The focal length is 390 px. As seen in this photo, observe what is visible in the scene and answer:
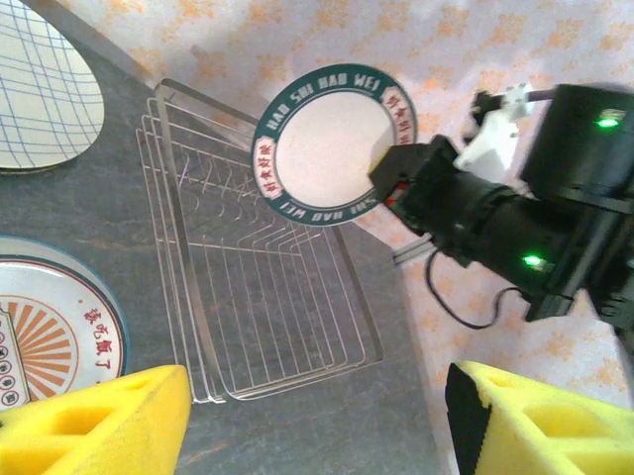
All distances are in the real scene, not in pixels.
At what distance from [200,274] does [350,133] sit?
0.28 metres

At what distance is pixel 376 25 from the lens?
57.8cm

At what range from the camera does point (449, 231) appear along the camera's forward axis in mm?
286

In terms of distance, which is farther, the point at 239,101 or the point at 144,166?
the point at 239,101

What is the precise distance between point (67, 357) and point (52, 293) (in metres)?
0.06

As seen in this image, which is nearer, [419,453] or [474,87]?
[474,87]

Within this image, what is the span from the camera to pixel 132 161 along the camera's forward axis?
53.0 cm

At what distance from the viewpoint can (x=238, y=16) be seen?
21.67 inches

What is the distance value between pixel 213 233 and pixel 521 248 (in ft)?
1.46

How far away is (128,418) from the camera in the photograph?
68mm

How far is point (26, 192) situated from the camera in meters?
0.41

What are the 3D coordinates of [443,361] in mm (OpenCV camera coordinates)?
(311, 293, 920)

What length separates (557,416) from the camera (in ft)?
0.23

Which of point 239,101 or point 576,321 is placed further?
point 576,321

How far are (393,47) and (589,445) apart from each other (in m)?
0.65

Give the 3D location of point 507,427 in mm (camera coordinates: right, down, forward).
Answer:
(32, 31, 63)

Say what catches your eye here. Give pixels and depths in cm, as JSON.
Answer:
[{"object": "dark-rimmed plate", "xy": [335, 144], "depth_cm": 41.8}]

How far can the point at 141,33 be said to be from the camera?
557 mm
